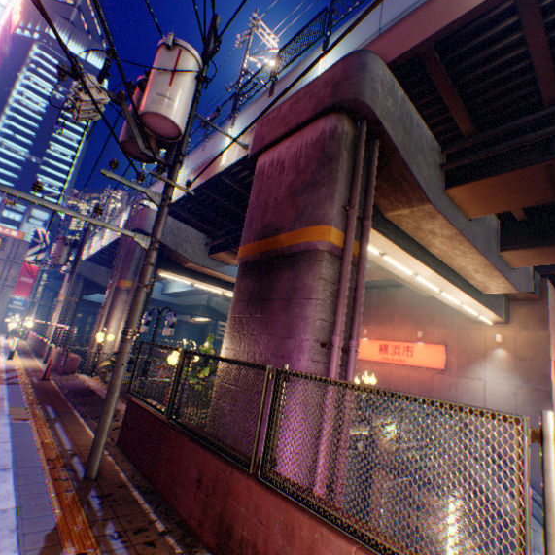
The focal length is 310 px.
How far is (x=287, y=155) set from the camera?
7.96 m

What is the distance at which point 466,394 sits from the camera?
1820 centimetres

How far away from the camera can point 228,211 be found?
656 inches

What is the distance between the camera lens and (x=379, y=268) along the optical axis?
14.1 m

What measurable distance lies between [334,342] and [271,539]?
325 cm

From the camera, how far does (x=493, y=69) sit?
23.6 feet

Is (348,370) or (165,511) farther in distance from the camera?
(348,370)

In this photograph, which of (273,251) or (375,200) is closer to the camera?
(273,251)

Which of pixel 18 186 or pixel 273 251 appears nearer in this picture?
pixel 273 251

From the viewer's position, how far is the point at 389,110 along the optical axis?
7.17 metres

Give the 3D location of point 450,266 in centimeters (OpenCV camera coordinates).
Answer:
(701, -43, 1239)

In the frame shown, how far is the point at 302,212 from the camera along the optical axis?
6.80 metres

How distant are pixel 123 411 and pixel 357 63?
34.9 feet

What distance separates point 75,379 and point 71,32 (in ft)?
299

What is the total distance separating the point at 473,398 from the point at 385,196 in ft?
51.3

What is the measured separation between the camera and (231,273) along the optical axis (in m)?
20.5

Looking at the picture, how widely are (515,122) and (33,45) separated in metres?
93.3

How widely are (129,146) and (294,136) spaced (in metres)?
3.85

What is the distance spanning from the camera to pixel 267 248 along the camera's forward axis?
742 centimetres

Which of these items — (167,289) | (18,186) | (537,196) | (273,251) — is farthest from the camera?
(18,186)

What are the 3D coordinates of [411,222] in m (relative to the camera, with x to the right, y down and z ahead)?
(4.11, -1.69, 9.43)

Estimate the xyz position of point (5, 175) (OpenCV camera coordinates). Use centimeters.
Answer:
(-5265, -1978, 6216)

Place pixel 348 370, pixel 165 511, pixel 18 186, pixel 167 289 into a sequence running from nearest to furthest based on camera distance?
pixel 165 511 → pixel 348 370 → pixel 167 289 → pixel 18 186
